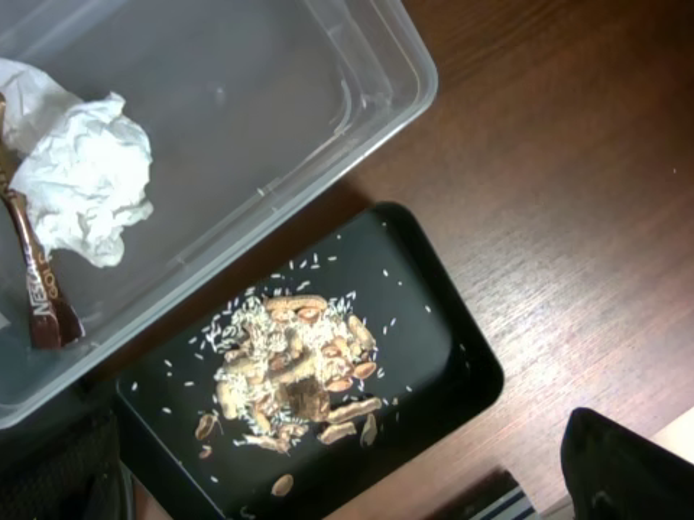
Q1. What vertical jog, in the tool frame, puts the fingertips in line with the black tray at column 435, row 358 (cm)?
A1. 17.2 centimeters down

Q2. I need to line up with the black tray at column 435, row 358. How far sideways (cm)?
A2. 8.2 centimeters right

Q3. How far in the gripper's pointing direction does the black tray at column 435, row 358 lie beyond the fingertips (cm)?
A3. 25.6 centimeters

